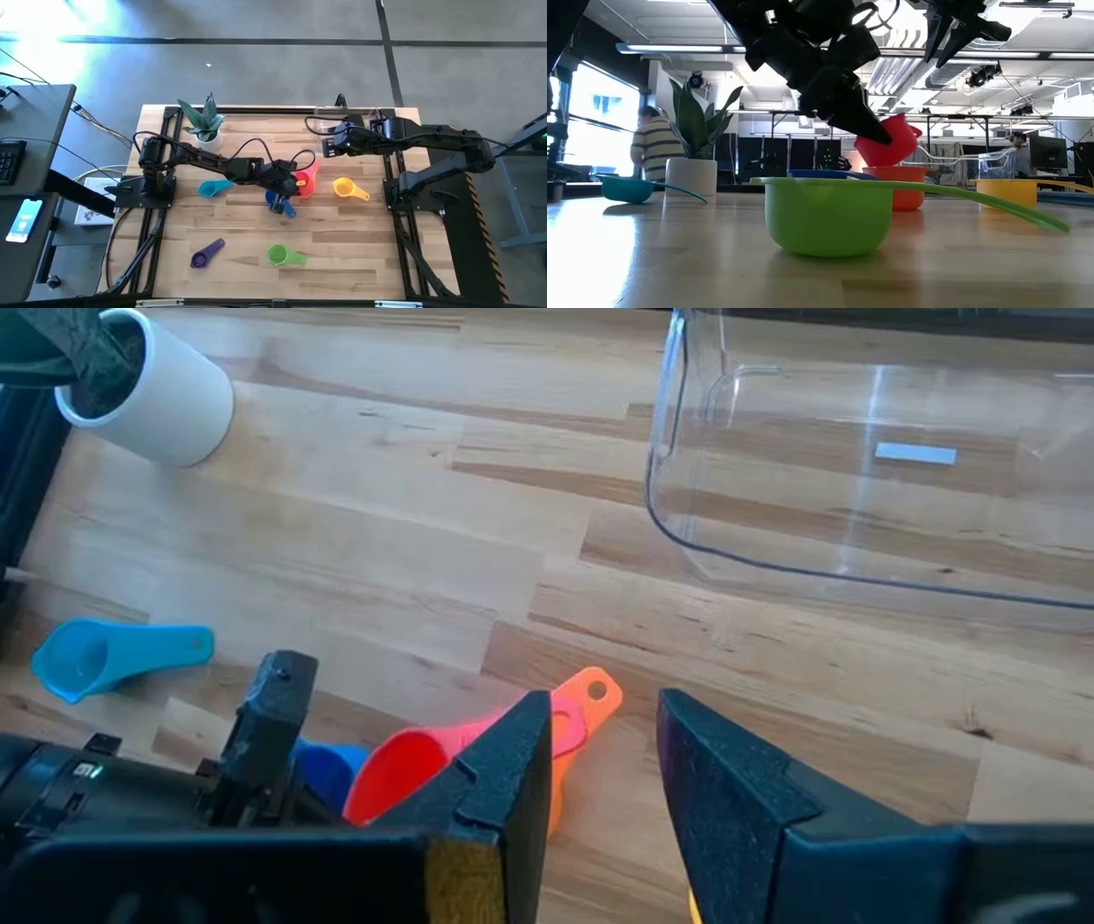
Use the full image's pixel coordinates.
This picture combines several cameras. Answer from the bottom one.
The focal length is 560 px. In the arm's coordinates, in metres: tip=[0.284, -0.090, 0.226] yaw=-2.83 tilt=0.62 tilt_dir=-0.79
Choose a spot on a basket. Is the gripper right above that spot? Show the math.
Basket: pixel (854, 480)
Where the gripper would land: (696, 718)
Gap right in the picture ≈ 0.100 m
Gap up in the picture ≈ 0.140 m
Picture right, in the arm's axes = (cos(yaw), sin(yaw)) = (cos(-2.83), sin(-2.83)) = (-0.952, -0.307)
Picture up, in the arm's axes = (-sin(yaw), cos(yaw)) = (0.307, -0.952)
Move = gap right × picture right + gap up × picture up = 0.100 × (-0.952, -0.307) + 0.140 × (0.307, -0.952) = (-0.052, -0.164) m
Goal = tip + move = (0.284, -0.090) + (-0.052, -0.164) = (0.232, -0.254) m
Distance to move = √((-0.052)² + (-0.164)²) = 0.172 m
Lined up (within 0.02 m)? 0.172 ≥ 0.02, so no
